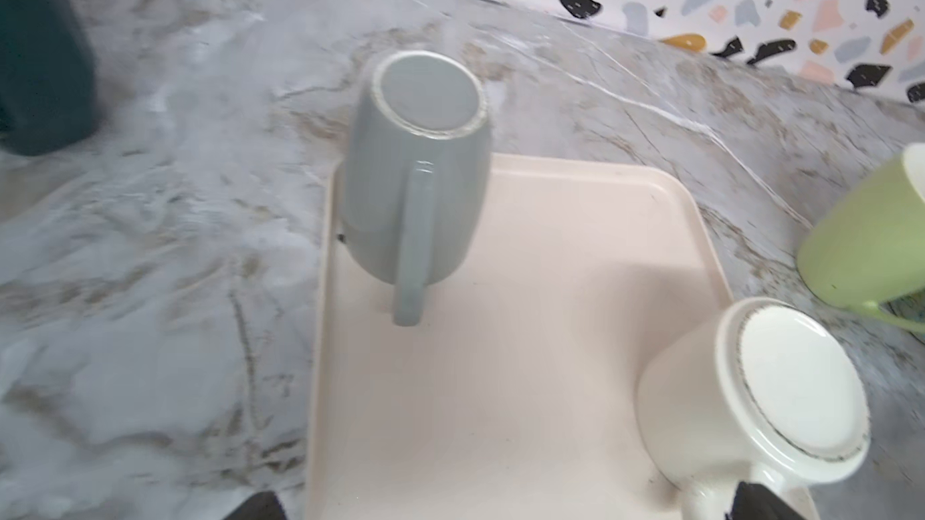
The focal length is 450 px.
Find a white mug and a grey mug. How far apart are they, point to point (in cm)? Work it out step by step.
White mug: at (749, 398), depth ≈ 19.5 cm
Grey mug: at (415, 169), depth ≈ 19.3 cm
Gap in the image plane ≈ 17.2 cm
Depth gap = 19.5 − 19.3 = 0.2 cm
Total distance = √(gap in the image plane² + depth gap²) = √(17.2² + 0.2²) = 17.2 cm
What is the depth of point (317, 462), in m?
0.210
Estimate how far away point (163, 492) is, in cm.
19.2
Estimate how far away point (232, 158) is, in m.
0.275
